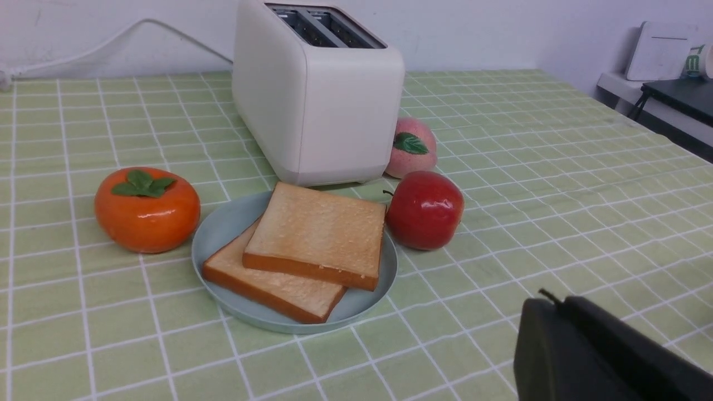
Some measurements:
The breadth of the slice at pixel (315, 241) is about 4.4 inches.
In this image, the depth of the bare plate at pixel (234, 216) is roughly 19.6 inches.
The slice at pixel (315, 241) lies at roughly 17.9 inches from the camera.
